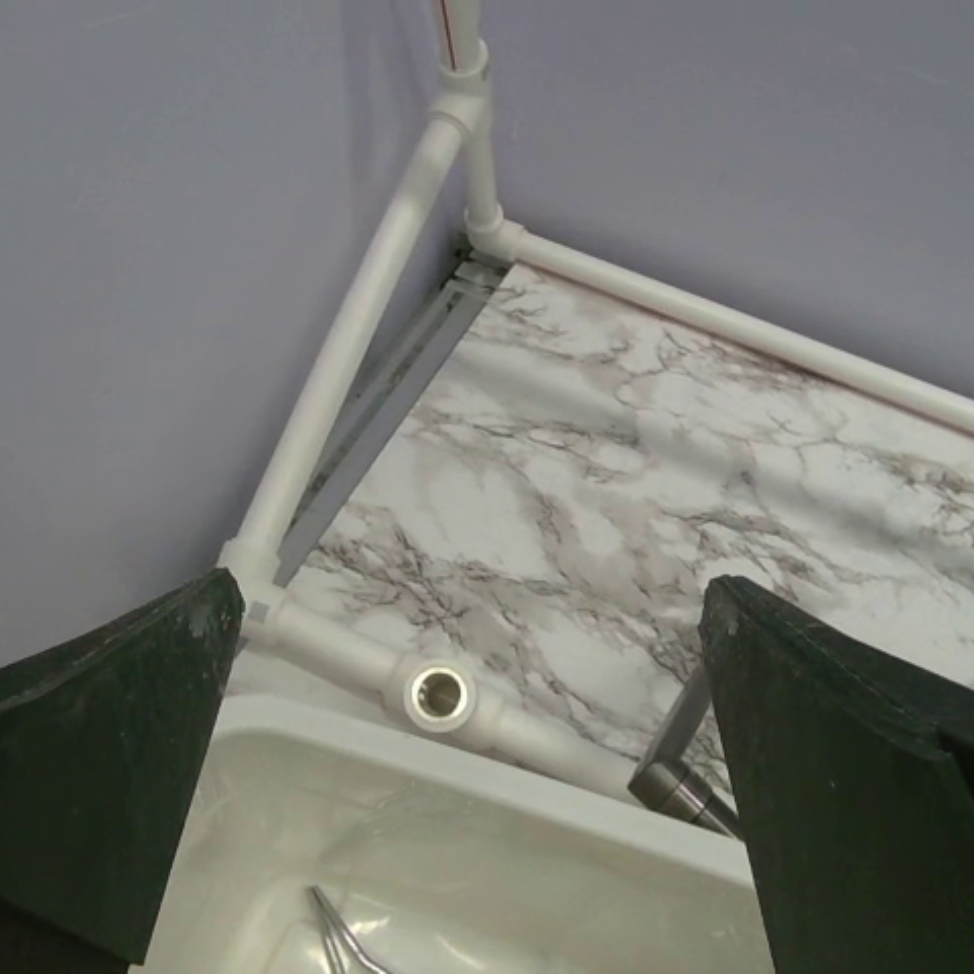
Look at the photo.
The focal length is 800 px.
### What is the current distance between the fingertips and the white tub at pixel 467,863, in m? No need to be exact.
0.23

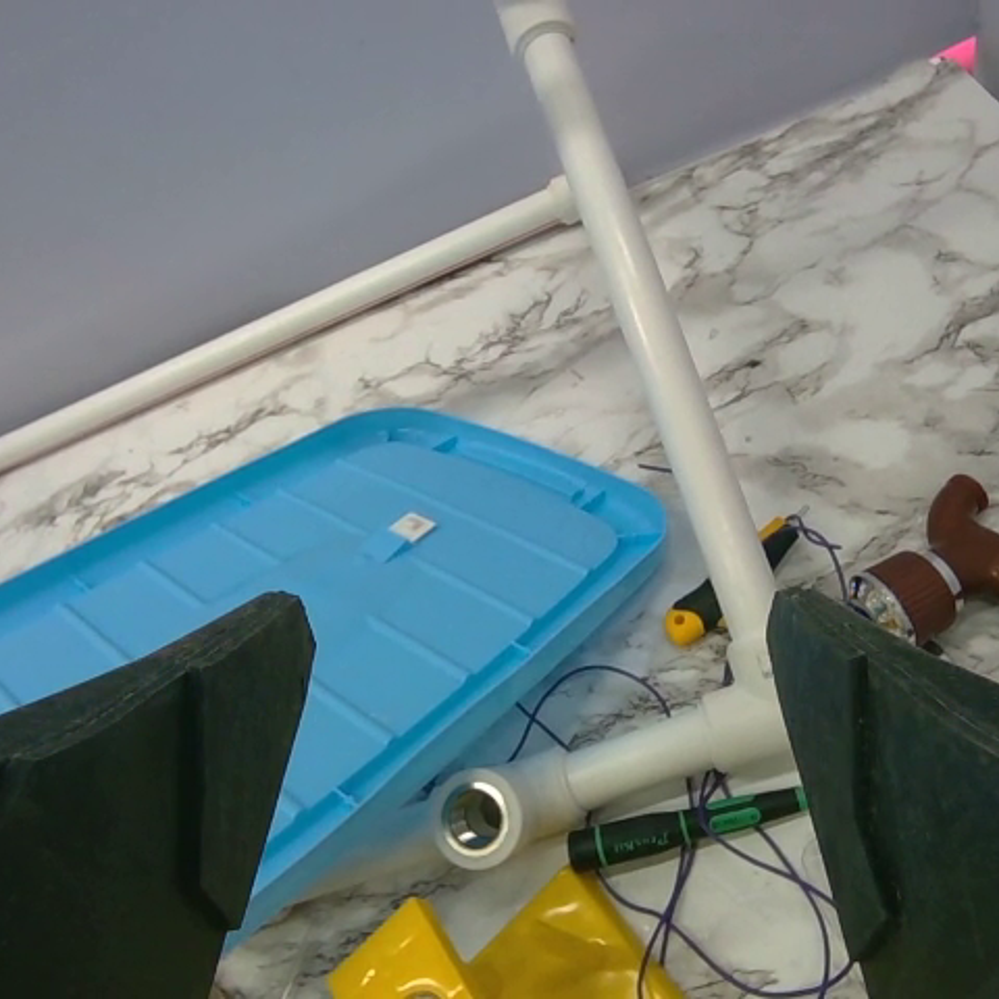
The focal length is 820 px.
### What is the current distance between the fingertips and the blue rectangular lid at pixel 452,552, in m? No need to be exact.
0.26

